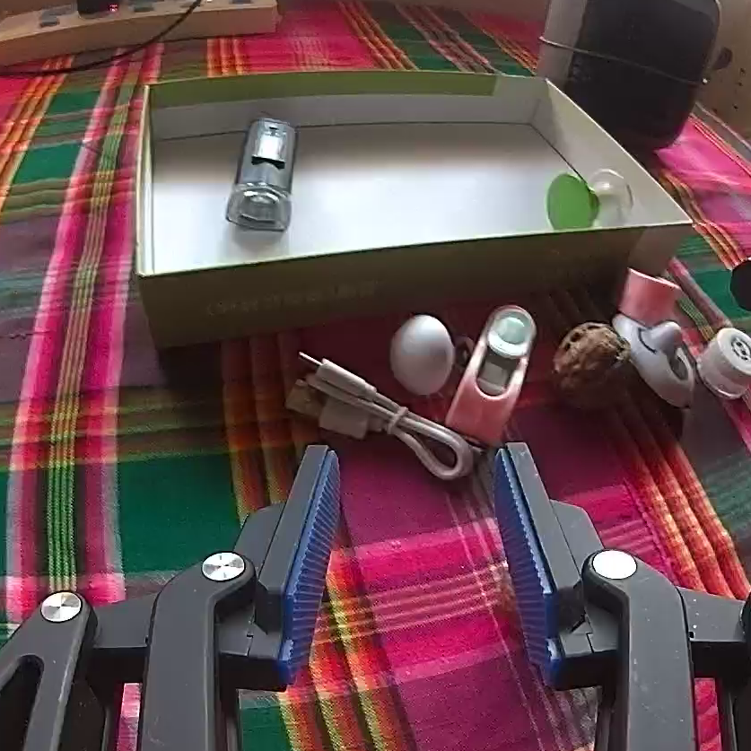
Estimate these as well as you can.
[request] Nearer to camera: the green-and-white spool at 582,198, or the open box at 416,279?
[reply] It's the open box.
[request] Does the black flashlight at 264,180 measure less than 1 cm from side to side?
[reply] nope
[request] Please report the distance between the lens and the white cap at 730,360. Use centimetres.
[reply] It's roughly 21 cm from the lens.
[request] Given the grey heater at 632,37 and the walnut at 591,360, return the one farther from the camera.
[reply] That's the grey heater.
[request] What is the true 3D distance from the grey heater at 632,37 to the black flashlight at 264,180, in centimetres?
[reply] 25 cm
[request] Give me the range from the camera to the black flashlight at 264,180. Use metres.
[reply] The depth is 0.22 m.
